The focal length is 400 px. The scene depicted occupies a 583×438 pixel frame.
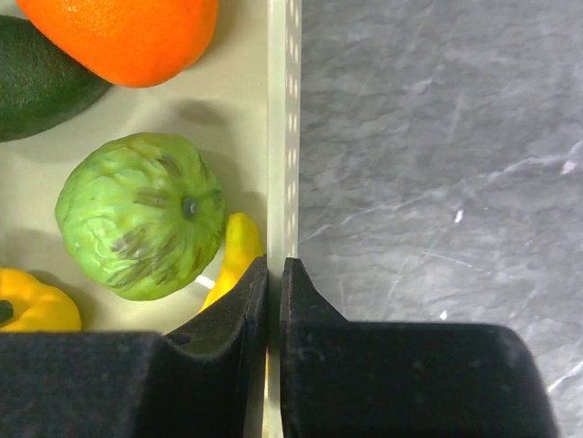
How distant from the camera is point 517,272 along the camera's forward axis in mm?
258

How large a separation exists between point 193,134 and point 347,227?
0.356ft

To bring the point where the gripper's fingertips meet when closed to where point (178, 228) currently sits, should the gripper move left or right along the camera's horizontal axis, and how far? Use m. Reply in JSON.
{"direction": "left", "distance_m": 0.041}

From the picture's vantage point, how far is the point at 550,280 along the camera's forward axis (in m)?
0.259

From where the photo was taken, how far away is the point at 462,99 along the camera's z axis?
0.770 ft

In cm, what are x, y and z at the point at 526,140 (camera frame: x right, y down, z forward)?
(14.5, -4.8, 24.1)

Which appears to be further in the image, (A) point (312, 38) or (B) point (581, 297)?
(B) point (581, 297)

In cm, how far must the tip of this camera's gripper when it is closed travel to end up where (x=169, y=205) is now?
5.0

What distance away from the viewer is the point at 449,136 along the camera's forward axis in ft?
0.784

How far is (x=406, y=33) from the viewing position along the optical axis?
0.227m

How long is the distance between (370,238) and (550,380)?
0.169 meters

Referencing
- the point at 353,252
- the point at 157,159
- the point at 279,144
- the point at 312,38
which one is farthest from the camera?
the point at 353,252

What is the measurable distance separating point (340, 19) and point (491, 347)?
0.749 ft

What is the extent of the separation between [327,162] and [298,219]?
3.9 centimetres

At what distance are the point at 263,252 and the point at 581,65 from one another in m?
0.220

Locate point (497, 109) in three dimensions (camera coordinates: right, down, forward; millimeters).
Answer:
(125, -66, 237)

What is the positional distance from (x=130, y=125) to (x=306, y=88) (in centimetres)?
10.0

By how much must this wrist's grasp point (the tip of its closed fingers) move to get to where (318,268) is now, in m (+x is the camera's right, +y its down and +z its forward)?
(0.022, 0.014, 0.104)

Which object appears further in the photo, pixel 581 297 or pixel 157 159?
pixel 581 297

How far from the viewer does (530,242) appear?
0.832 ft

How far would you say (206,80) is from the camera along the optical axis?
195mm

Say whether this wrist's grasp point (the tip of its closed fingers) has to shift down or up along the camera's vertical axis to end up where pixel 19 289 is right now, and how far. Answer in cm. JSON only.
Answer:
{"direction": "down", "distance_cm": 2.0}

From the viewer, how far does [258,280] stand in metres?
0.115

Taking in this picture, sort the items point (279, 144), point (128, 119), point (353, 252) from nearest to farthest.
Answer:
point (279, 144) < point (128, 119) < point (353, 252)

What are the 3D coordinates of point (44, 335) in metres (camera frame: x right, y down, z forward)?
(-0.021, 0.010, 0.033)

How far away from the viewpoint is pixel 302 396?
31 millimetres
